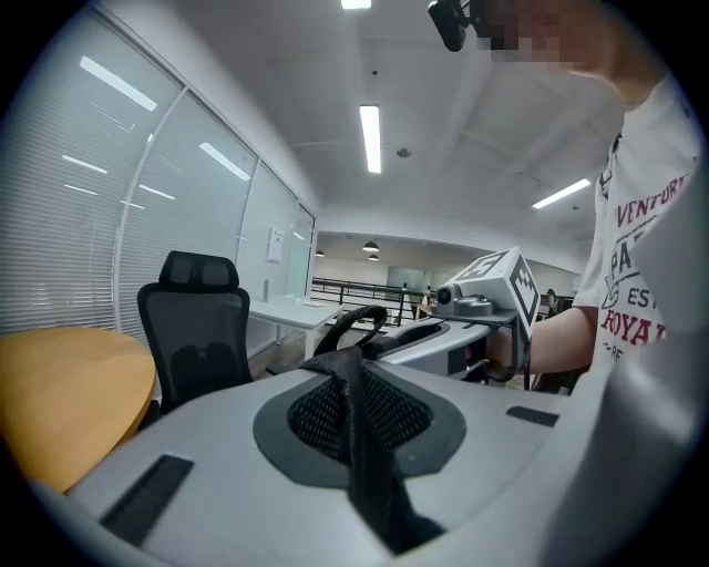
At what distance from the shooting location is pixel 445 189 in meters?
2.942

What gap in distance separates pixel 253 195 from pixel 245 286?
973 mm

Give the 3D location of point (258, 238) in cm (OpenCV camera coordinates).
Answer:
(-109.6, -48.1, 171.2)

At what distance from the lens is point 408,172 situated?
9.790ft

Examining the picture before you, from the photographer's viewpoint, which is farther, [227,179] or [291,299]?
[291,299]

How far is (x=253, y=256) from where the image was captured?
1667 millimetres

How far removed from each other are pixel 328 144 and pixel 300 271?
2.231 metres

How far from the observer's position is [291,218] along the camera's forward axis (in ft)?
7.776

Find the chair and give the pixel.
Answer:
[199,331]

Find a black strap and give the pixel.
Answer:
(362,443)

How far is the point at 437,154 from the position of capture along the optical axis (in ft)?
7.808

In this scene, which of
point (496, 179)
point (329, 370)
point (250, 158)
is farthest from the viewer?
point (496, 179)

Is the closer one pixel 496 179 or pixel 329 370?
pixel 329 370

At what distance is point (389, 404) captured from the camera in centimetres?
7.3

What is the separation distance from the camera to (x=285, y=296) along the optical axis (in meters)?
2.108

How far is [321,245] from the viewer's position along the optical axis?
14.602 ft

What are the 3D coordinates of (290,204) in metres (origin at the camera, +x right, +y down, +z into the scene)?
(-0.956, -1.139, 2.259)

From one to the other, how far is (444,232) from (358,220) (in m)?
1.756

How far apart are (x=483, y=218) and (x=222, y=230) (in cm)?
429.9
